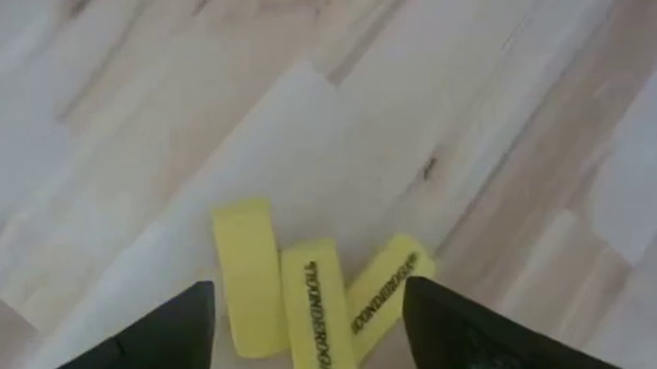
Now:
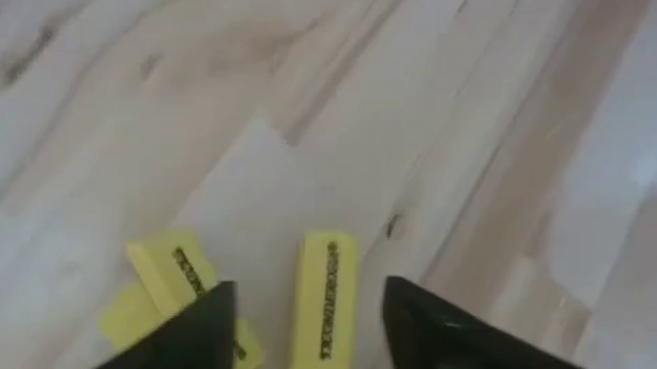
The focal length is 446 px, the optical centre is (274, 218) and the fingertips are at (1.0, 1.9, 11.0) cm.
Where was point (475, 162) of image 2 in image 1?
[518, 113]
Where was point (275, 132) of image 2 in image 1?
[317, 73]
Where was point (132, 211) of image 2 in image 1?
[178, 143]
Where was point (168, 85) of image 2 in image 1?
[218, 24]
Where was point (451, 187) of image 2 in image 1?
[492, 136]
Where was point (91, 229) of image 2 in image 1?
[140, 158]
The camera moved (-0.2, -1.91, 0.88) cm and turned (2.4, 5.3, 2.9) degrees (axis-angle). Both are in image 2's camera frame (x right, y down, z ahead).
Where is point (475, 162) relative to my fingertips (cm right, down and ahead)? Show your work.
In image 1: (518, 113)
Lens distortion: small
Corrected for the turn = (518, 113) rotated by (-2.4, -5.3, -2.9) degrees = (460, 126)
Parallax in y = 126 - 162 = -36 px
Pixels from centre = 126 - 218 = -92 px
Depth = (focal length × move down - pixels from centre × move ahead) / parallax = (446 × (-1.91) - (-92) × 0.88) / (-36) = (-851.86 - (-80.96)) / (-36) = -770.9 / (-36) = 21.4 cm
Right of the camera = (x - centre x) × depth / focal length = (475 - 274) × 21.4 / 446 = 9.6 cm
Down from the camera = (y - centre y) × depth / focal length = (162 - 218) × 21.4 / 446 = -2.7 cm
From the fingertips = (right, down, depth) - fingertips = (9.6, -2.7, 21.4) - (1.0, 1.9, 11.0) = (8.6, -4.6, 10.4) cm
Would the fingertips close on that exact spot? no
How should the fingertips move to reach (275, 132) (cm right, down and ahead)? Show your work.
In image 1: (317, 73)
Lens distortion: small
Corrected for the turn = (317, 73) rotated by (-2.4, -5.3, -2.9) degrees = (269, 93)
Parallax in y = 93 - 132 = -39 px
Pixels from centre = 93 - 218 = -125 px
Depth = (focal length × move down - pixels from centre × move ahead) / parallax = (446 × (-1.91) - (-125) × 0.88) / (-39) = (-851.86 - (-110)) / (-39) = -741.86 / (-39) = 19.0 cm
Right of the camera = (x - centre x) × depth / focal length = (275 - 274) × 19.0 / 446 = 0.0 cm
Down from the camera = (y - centre y) × depth / focal length = (132 - 218) × 19.0 / 446 = -3.7 cm
From the fingertips = (right, down, depth) - fingertips = (0.0, -3.7, 19.0) - (1.0, 1.9, 11.0) = (-1.0, -5.6, 8.0) cm
Would the fingertips close on that exact spot? no
